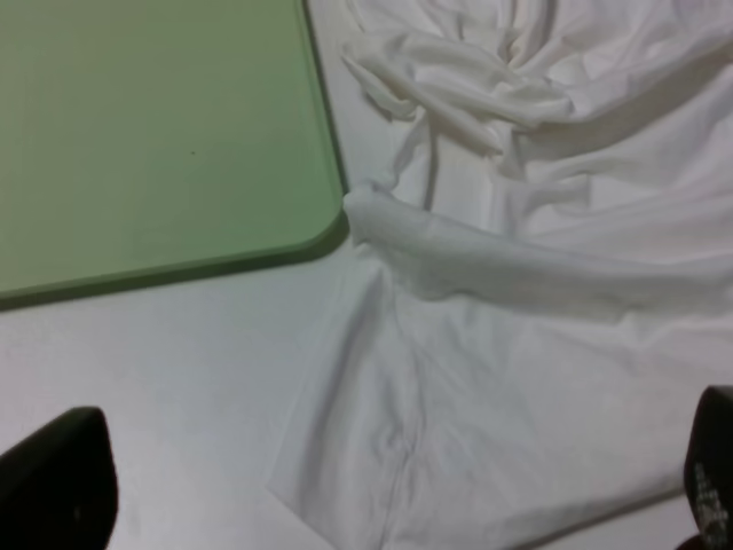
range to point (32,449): 10.4 cm.
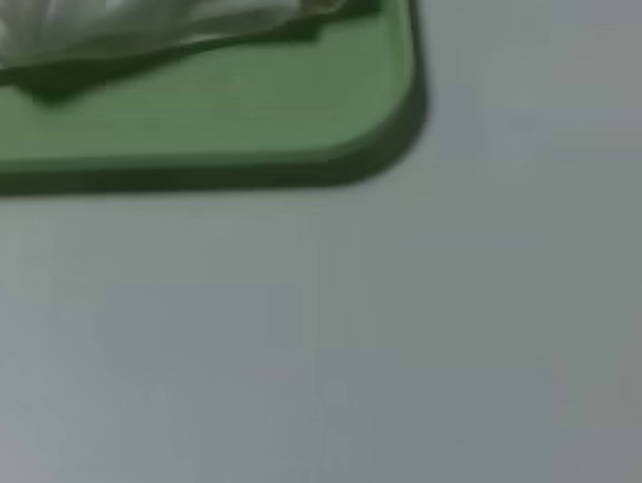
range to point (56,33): 39.2 cm.
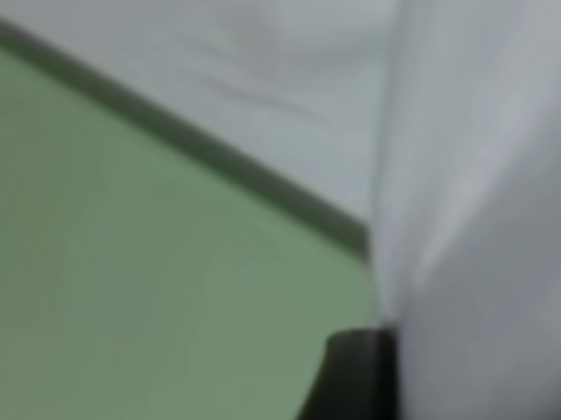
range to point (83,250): 41.4 cm.
